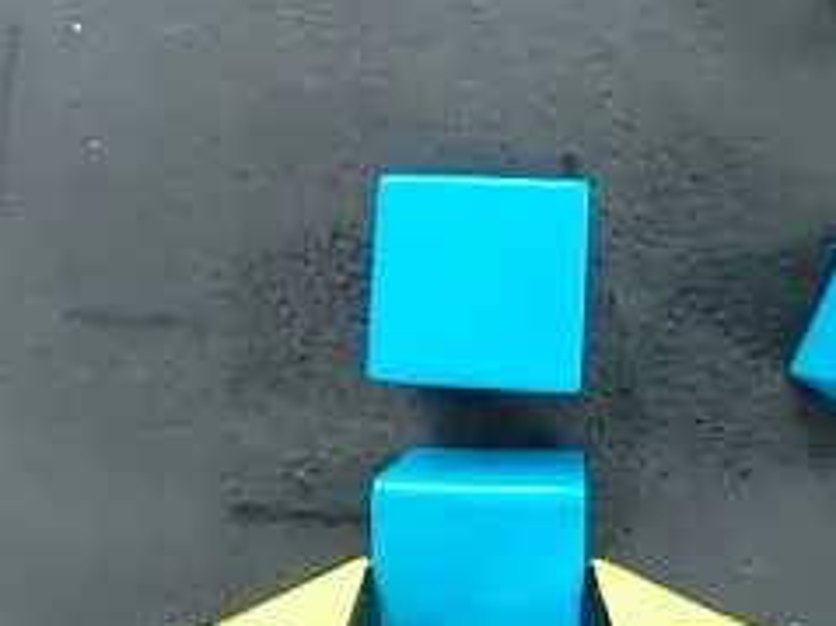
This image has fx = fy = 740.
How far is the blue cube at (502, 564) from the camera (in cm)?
10.4
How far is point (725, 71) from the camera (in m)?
0.130
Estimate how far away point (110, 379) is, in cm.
14.4
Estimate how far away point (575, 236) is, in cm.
10.4
